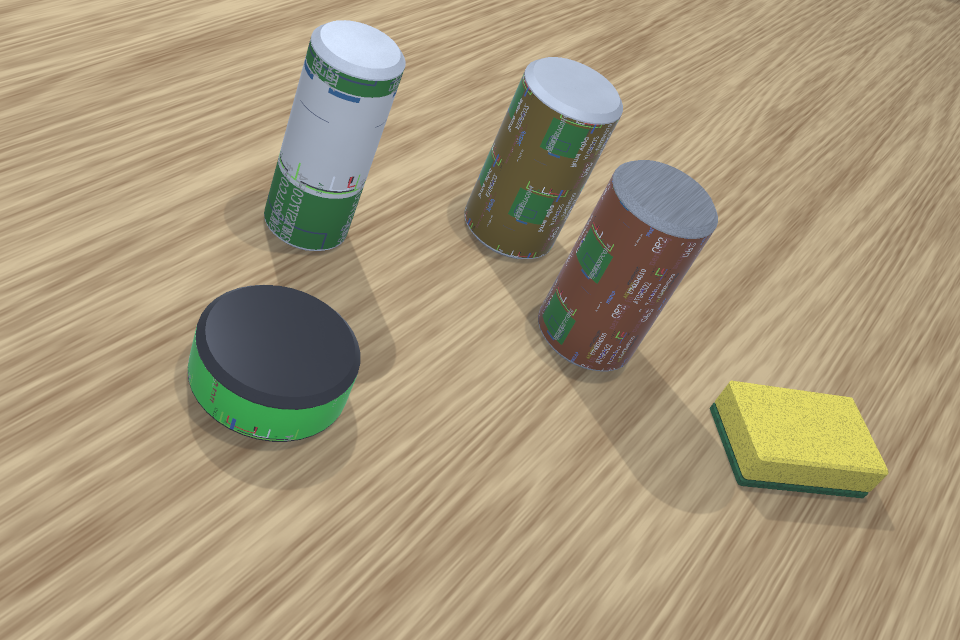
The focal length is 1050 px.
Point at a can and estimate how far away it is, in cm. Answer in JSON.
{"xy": [626, 264], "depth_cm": 59.2}
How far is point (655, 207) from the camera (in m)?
0.578
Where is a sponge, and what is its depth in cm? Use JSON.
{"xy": [797, 440], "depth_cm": 62.9}
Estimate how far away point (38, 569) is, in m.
0.443
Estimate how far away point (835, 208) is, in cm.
91.2
